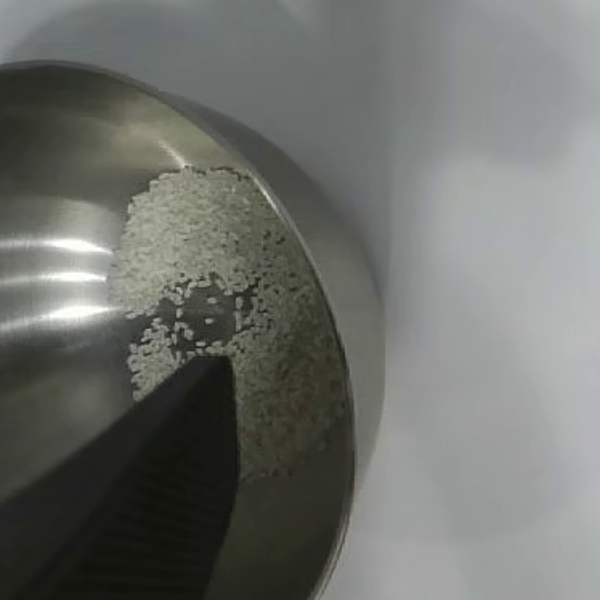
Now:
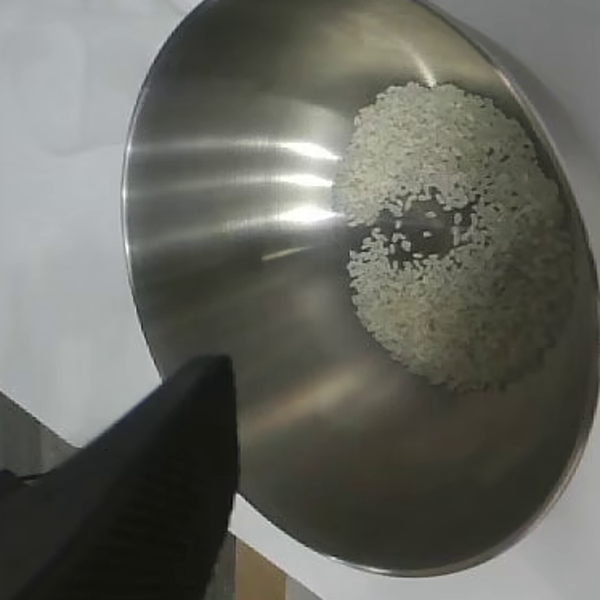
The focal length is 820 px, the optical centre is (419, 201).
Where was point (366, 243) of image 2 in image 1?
[147, 334]
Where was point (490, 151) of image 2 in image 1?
[267, 234]
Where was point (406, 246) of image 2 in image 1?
[188, 334]
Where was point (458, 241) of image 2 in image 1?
[240, 326]
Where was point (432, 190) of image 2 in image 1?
[212, 275]
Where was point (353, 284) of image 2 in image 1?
[134, 379]
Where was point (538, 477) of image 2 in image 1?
[312, 564]
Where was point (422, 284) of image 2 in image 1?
hidden
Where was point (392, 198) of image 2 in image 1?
[171, 286]
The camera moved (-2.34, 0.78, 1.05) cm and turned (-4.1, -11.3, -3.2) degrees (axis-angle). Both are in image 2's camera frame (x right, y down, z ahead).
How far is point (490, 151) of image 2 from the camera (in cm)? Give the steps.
Same point in image 1: (267, 234)
Lens distortion: small
Corrected for the turn = (267, 234) rotated by (4.1, 11.3, 3.2) degrees = (430, 171)
Parallax in x = 430 - 490 = -60 px
Pixels from centre = 430 - 419 = 11 px
Depth = (focal length × move right - pixels from centre × move ahead) / parallax = (820 × (-2.34) - 11 × 1.05) / (-60) = (-1918.8 - 11.55) / (-60) = -1930.35 / (-60) = 32.2 cm
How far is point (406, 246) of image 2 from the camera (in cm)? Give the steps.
Same point in image 1: (188, 334)
Lens distortion: small
Corrected for the turn = (188, 334) rotated by (4.1, 11.3, 3.2) degrees = (352, 263)
Parallax in x = 352 - 406 = -54 px
Pixels from centre = 352 - 419 = -67 px
Depth = (focal length × move right - pixels from centre × move ahead) / parallax = (820 × (-2.34) - (-67) × 1.05) / (-54) = (-1918.8 - (-70.35)) / (-54) = -1848.45 / (-54) = 34.2 cm
